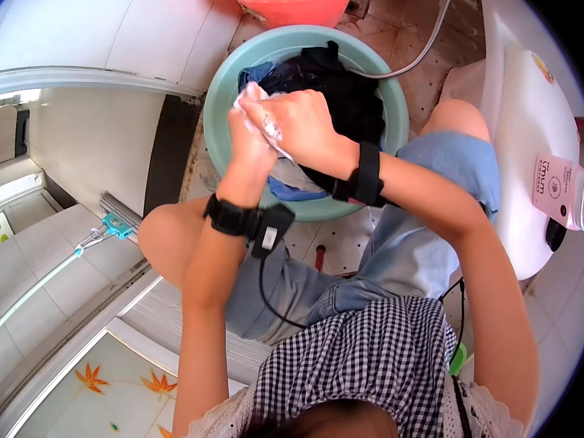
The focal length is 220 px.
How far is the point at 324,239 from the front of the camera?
738 millimetres

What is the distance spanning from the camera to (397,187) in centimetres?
21.3

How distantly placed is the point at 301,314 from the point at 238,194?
0.831 ft

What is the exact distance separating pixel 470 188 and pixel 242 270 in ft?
1.106

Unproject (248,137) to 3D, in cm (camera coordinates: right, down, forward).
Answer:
(-4.3, -8.5, 21.9)

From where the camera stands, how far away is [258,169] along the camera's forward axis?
236mm

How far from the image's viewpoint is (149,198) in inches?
29.69

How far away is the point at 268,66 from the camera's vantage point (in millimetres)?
484

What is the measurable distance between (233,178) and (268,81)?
16.56 inches

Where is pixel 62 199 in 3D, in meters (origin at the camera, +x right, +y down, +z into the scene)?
(-1.419, -0.142, 0.840)

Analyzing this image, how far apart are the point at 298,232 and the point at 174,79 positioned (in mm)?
597

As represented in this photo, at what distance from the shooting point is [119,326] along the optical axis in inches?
17.54

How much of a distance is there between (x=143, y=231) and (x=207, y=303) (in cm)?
15.6

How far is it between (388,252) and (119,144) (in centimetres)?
101.9

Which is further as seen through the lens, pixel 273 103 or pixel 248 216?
pixel 248 216

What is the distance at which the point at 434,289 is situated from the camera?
305 millimetres

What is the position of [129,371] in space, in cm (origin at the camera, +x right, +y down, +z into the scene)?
(-39.3, 38.8, 35.1)

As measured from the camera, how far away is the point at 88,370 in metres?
0.276

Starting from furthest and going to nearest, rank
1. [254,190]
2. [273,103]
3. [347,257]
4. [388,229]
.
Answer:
[347,257] > [388,229] > [254,190] > [273,103]

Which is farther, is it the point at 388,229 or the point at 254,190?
the point at 388,229

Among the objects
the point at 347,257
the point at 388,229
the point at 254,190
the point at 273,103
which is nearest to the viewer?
the point at 273,103

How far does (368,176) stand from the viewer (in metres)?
0.214

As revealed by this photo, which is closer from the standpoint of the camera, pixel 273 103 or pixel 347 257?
pixel 273 103
